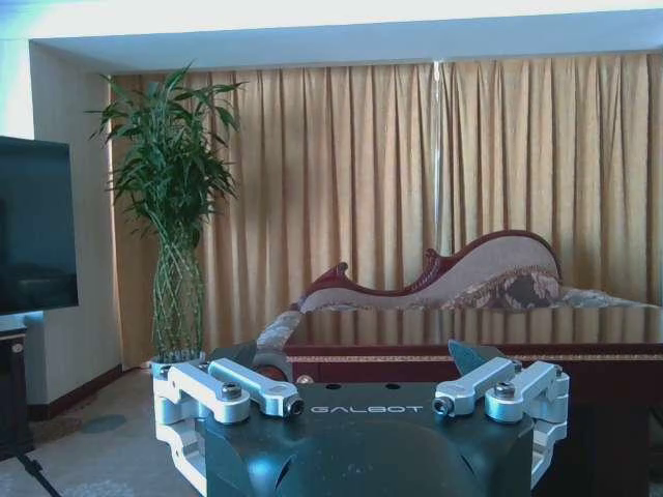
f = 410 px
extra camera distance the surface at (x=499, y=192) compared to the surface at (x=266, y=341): 121 cm
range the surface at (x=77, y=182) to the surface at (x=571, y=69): 368 cm
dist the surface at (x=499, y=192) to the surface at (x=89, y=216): 304 cm
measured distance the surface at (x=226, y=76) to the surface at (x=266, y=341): 222 cm
